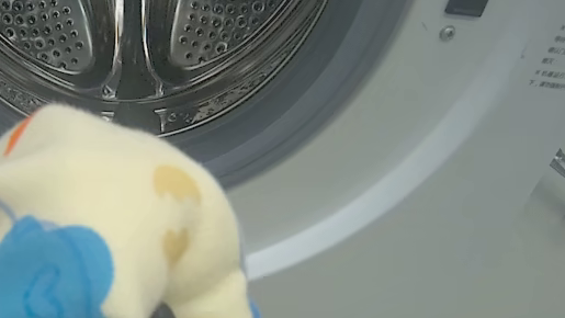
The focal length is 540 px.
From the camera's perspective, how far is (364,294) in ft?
1.465

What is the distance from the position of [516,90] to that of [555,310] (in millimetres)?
641

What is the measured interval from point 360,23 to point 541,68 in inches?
4.20

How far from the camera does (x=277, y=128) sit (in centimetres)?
36.8

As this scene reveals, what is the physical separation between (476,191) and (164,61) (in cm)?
37.6

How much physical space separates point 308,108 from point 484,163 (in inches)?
4.72

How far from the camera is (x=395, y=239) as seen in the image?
41.9cm

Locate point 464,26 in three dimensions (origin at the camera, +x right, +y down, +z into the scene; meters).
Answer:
(0.098, -0.072, 0.357)

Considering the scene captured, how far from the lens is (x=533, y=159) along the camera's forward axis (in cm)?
40.2

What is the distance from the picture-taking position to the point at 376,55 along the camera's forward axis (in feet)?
1.170

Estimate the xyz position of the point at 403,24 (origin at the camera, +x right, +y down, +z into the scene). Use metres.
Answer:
(0.064, -0.075, 0.351)

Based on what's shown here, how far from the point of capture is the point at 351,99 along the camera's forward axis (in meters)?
0.371

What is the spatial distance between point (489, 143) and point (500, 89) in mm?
36

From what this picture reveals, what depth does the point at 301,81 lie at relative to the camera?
362mm

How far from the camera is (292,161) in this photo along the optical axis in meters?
0.388

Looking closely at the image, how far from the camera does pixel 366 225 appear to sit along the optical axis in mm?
405

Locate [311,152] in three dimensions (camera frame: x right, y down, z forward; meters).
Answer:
(0.017, -0.003, 0.387)

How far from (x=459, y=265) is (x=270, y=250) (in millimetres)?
140
